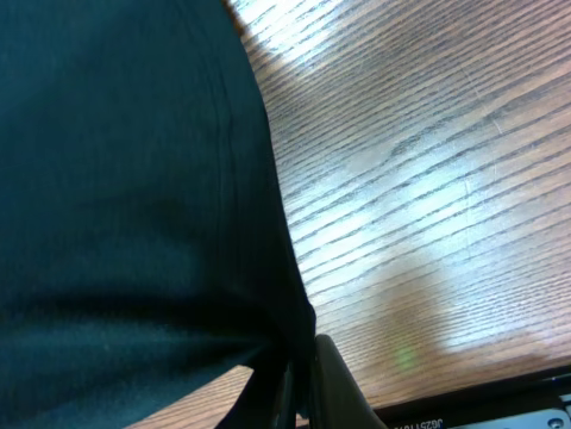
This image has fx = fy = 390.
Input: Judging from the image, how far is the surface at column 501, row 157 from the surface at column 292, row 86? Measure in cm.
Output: 10.7 cm
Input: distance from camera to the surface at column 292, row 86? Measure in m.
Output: 0.178 m
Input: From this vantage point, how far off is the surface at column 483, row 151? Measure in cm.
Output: 18.2 cm
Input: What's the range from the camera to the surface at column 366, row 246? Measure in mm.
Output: 220 mm
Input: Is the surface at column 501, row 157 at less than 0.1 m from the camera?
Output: No
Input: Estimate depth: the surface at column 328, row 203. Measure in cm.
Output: 20.9 cm
